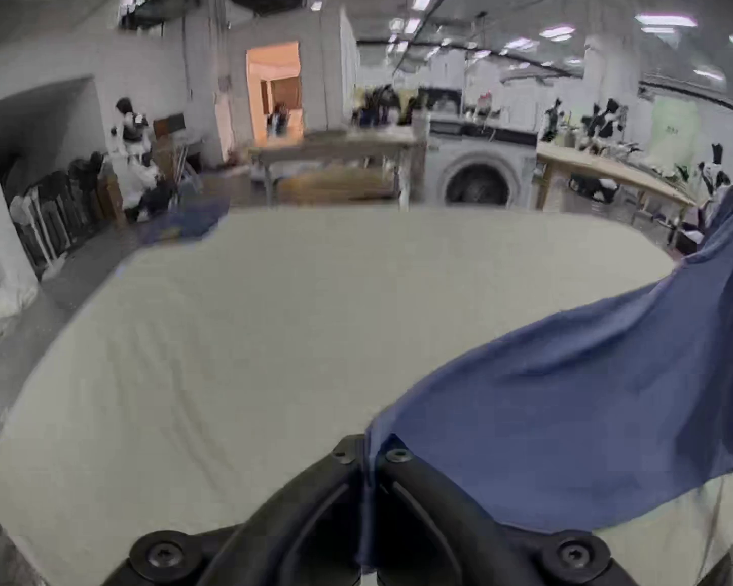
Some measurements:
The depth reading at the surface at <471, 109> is 147.6 centimetres.
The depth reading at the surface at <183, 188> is 380.4 centimetres.
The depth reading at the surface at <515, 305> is 51.1 centimetres.
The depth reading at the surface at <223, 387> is 36.7 centimetres.
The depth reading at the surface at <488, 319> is 48.1 centimetres.
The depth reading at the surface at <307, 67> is 454.1 centimetres.
